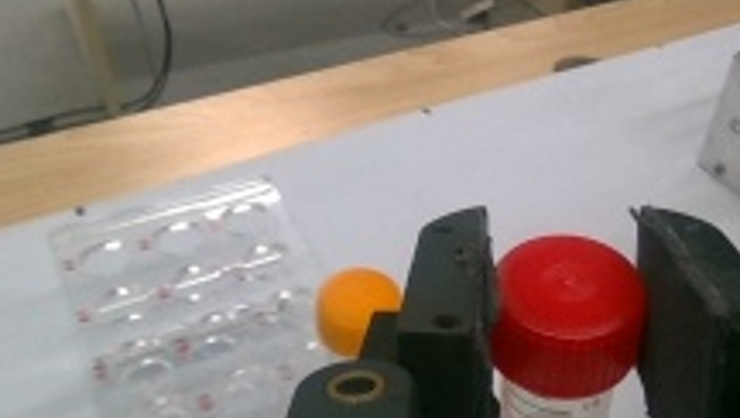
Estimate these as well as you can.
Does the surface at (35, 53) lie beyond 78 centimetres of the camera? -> Yes.
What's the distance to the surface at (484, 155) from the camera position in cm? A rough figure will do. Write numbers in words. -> Forty-three centimetres.
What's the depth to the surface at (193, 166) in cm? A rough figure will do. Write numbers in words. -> Forty-six centimetres.
